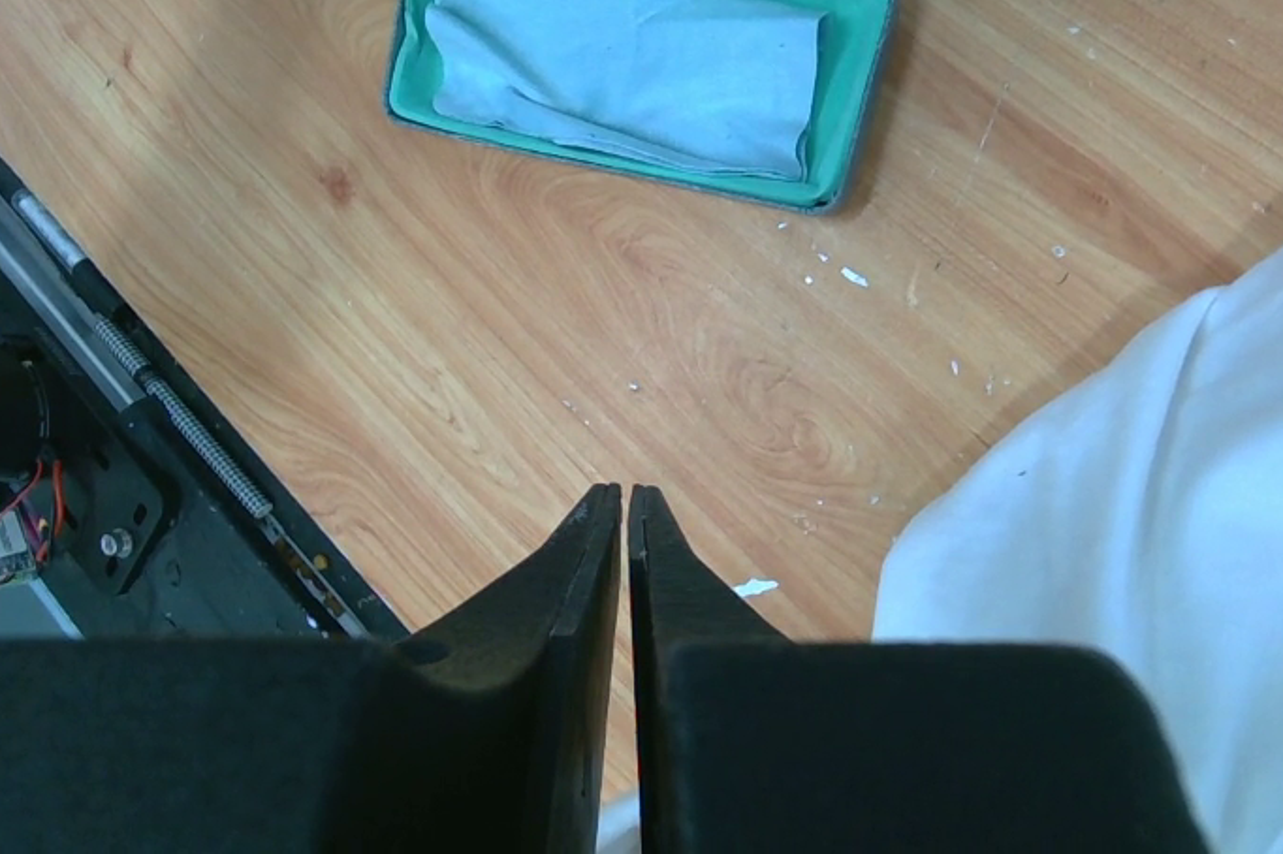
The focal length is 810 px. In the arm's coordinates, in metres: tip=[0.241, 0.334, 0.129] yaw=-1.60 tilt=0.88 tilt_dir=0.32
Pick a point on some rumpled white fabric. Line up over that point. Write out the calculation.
Rumpled white fabric: pixel (1221, 516)
Spot straight below the gripper: (776, 443)
Gap right in the image ≈ 0.102 m
Gap up in the image ≈ -0.002 m
Image right, in the arm's axes = (cos(yaw), sin(yaw)) = (cos(-1.60), sin(-1.60)) = (-0.029, -1.000)
Image up, in the arm's axes = (-sin(yaw), cos(yaw)) = (1.000, -0.029)
Move = gap right * image right + gap up * image up = 0.102 * (-0.029, -1.000) + (-0.002) * (1.000, -0.029) = (-0.005, -0.102) m
Target = tip + move = (0.241, 0.334) + (-0.005, -0.102) = (0.236, 0.232) m
Length of the move = sqrt((-0.005)^2 + (-0.102)^2) = 0.102 m
Lined up to begin with (within 0.02 m)? 0.102 >= 0.02, so no
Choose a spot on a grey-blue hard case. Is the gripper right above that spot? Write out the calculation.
Grey-blue hard case: pixel (862, 94)
Spot straight below the gripper: (776, 443)
Gap right in the image ≈ 0.028 m
Gap up in the image ≈ 0.097 m
Image right, in the arm's axes = (cos(yaw), sin(yaw)) = (cos(-1.60), sin(-1.60)) = (-0.029, -1.000)
Image up, in the arm's axes = (-sin(yaw), cos(yaw)) = (1.000, -0.029)
Move = gap right * image right + gap up * image up = 0.028 * (-0.029, -1.000) + 0.097 * (1.000, -0.029) = (0.096, -0.031) m
Target = tip + move = (0.241, 0.334) + (0.096, -0.031) = (0.337, 0.303) m
Length of the move = sqrt(0.096^2 + (-0.031)^2) = 0.101 m
Lined up (within 0.02 m)? 0.101 >= 0.02, so no
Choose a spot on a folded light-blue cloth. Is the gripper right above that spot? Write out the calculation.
Folded light-blue cloth: pixel (638, 64)
Spot straight below the gripper: (776, 443)
Gap right in the image ≈ -0.040 m
Gap up in the image ≈ 0.116 m
Image right, in the arm's axes = (cos(yaw), sin(yaw)) = (cos(-1.60), sin(-1.60)) = (-0.029, -1.000)
Image up, in the arm's axes = (-sin(yaw), cos(yaw)) = (1.000, -0.029)
Move = gap right * image right + gap up * image up = -0.040 * (-0.029, -1.000) + 0.116 * (1.000, -0.029) = (0.117, 0.037) m
Target = tip + move = (0.241, 0.334) + (0.117, 0.037) = (0.358, 0.371) m
Length of the move = sqrt(0.117^2 + 0.037^2) = 0.123 m
Lined up (within 0.02 m)? 0.123 >= 0.02, so no
